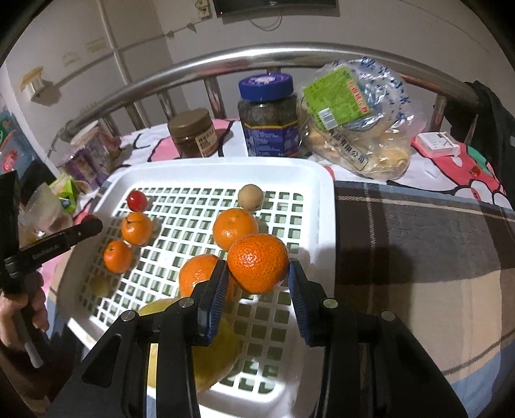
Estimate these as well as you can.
If the screen darkens row by row starting at the top, which of the small brown kiwi-like fruit seen at <251, 196> or the mandarin seen at <258, 260> goes dark first?
the small brown kiwi-like fruit
Cutting away the image from the bottom up, is the mandarin seen at <258, 260> gone before the small brown kiwi-like fruit seen at <251, 196>?
yes
